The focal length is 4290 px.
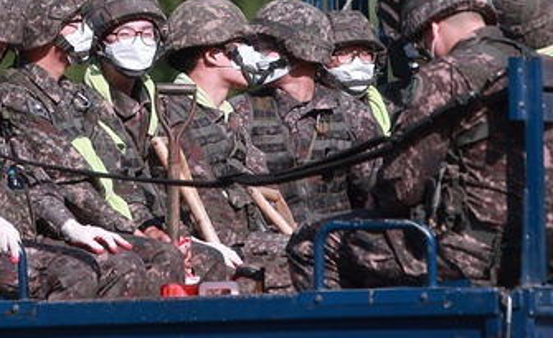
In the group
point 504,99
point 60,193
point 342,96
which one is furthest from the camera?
point 342,96

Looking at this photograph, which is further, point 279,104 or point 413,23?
point 279,104

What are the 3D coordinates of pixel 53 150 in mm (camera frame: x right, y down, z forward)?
(-897, -73, 17267)

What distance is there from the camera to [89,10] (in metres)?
18.4

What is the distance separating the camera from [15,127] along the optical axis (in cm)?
1731

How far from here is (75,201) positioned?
56.6 ft

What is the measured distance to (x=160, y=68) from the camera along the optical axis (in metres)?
61.8

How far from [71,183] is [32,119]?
1.03 ft

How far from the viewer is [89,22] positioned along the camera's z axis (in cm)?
1836

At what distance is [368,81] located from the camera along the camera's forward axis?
20.8m

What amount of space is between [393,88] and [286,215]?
2940 mm

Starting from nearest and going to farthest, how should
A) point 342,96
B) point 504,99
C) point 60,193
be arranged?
point 504,99, point 60,193, point 342,96

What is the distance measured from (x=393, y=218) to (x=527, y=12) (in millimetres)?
1304

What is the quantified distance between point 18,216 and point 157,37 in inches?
88.3

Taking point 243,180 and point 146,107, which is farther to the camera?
point 146,107

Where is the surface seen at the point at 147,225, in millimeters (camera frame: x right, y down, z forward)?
(-543, 237, 18097)

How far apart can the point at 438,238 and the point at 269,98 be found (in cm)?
545

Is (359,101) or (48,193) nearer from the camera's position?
(48,193)

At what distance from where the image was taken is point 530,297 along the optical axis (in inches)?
533

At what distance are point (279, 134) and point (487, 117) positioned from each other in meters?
5.29

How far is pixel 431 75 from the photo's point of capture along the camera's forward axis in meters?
14.7

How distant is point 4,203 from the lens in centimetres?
1647

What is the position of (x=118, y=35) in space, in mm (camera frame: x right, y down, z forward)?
(-678, -572, 18357)
